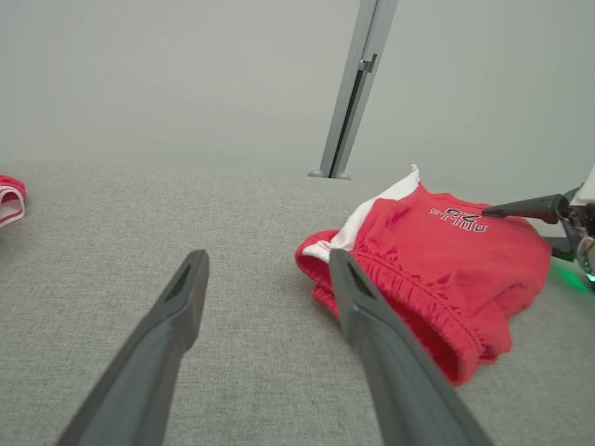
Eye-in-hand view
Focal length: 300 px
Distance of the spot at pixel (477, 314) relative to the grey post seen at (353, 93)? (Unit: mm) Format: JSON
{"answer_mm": 603}
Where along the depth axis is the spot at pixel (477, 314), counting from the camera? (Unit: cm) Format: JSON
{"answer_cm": 18.0}
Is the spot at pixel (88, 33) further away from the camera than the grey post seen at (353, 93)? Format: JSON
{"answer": false}
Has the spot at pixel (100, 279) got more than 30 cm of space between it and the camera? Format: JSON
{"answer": false}
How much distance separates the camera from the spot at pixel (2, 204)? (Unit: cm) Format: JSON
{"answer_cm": 22.9}
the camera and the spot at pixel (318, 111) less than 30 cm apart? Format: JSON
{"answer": false}
